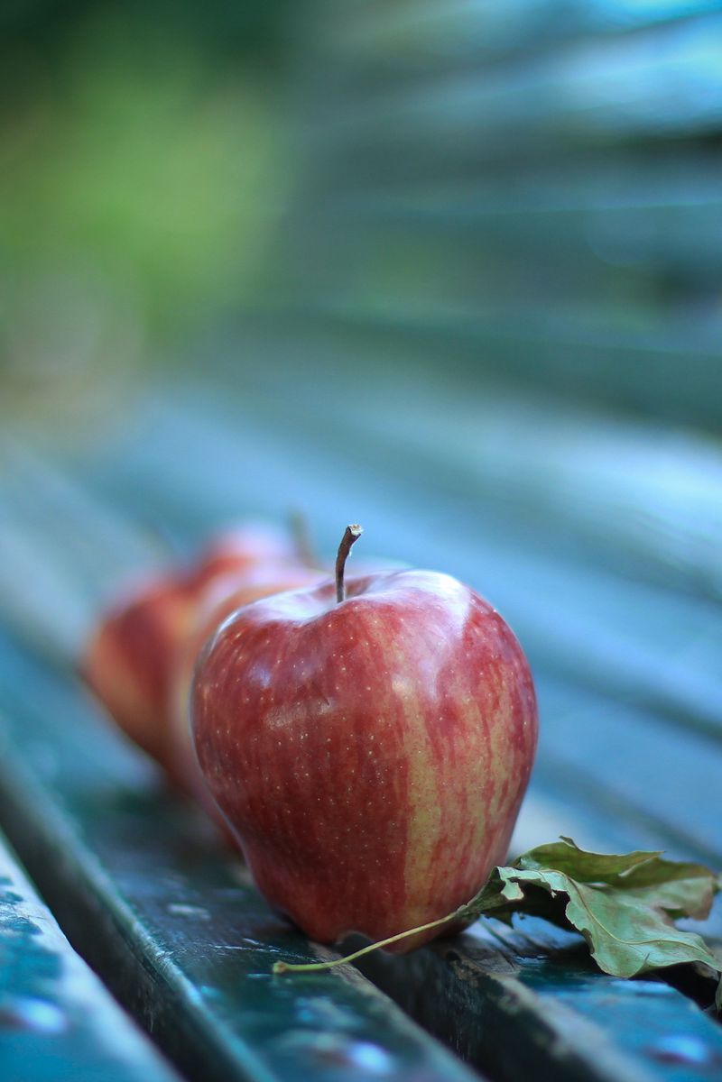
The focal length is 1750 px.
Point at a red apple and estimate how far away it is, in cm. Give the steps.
Pixel: (368, 746)
Edges: (348, 537), (374, 937)
Size in the image = √((374 - 348)² + (937 - 537)²) = 401 px
Actual size ≈ 8.0 cm
Distance = focal length × actual size / size in the image = 1750 × 8.0 / 401 = 34.9 cm
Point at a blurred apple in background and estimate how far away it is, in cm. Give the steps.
Pixel: (164, 629)
Edges: (108, 710), (260, 524)
Size in the image = √((260 - 108)² + (710 - 524)²) = 240 px
Actual size ≈ 6.8 cm
Distance = focal length × actual size / size in the image = 1750 × 6.8 / 240 = 49.6 cm
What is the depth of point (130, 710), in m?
0.49
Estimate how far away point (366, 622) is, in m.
0.35
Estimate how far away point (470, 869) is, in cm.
35.7
